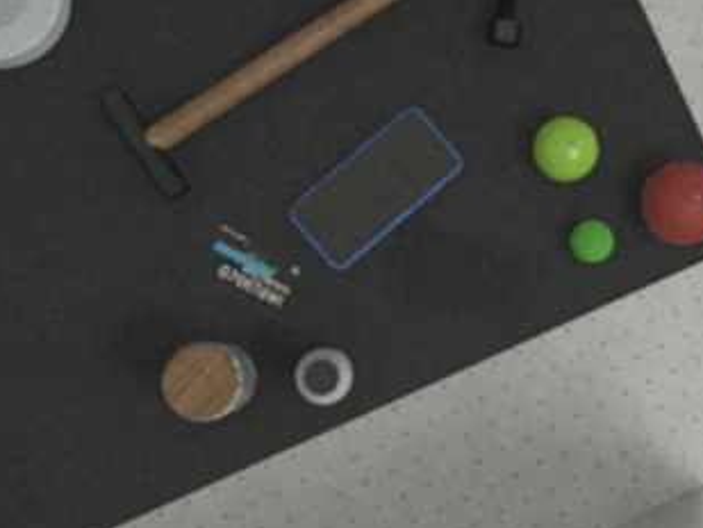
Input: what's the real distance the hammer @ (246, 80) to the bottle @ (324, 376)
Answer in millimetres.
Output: 298
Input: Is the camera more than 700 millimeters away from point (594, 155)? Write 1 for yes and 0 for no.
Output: 1
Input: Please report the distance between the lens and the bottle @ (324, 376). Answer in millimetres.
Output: 906
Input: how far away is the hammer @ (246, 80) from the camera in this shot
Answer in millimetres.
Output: 1023
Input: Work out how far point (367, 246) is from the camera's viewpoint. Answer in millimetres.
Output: 1026
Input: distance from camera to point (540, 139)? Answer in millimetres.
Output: 998
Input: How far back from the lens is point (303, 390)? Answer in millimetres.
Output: 934
